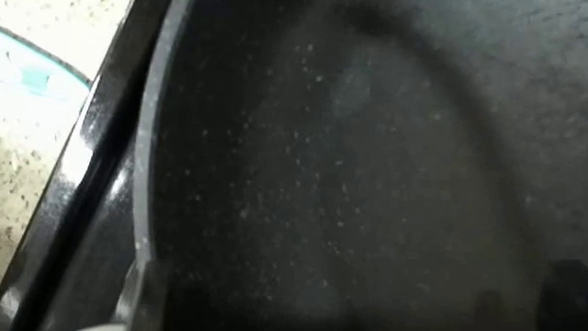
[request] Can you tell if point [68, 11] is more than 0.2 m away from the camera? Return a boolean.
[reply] true
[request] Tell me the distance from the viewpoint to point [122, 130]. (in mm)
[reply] 272 mm
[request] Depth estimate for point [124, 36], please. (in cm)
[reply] 26.5 cm
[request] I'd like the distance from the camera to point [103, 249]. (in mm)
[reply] 285 mm
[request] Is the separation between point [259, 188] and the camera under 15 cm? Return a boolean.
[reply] false
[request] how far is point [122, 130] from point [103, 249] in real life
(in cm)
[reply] 5.4 cm
